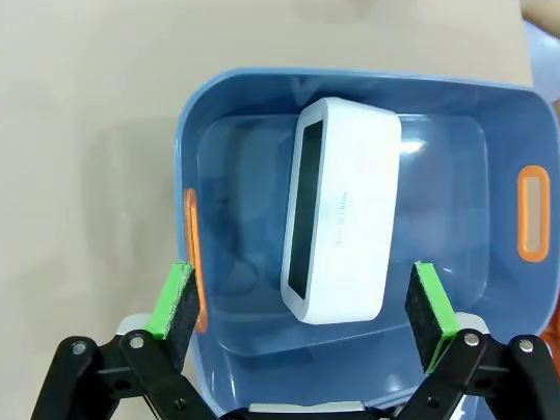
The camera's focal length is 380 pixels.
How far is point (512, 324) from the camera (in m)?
0.264
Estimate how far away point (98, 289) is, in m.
0.249
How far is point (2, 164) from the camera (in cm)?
23.0
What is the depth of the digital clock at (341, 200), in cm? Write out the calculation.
Actual size: about 12.8 cm
Opposite edges: (329, 323), (352, 102)
Apparent size = sqrt((352 - 329)^2 + (323 - 102)^2) = 222 px
Distance = focal length * actual size / apparent size = 380 * 12.8 / 222 = 21.9 cm
